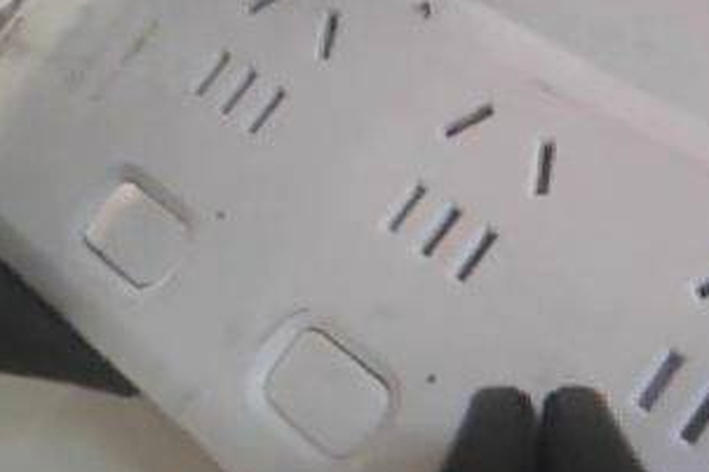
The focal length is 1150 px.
Quick check: width of the small rounded button?
A. 2.2 cm
B. 4.8 cm
C. 1.0 cm
D. 10.4 cm
-> C.
Distance of the small rounded button from the lens?
A. 7.9 cm
B. 13.0 cm
C. 21.4 cm
D. 4.8 cm
-> B.
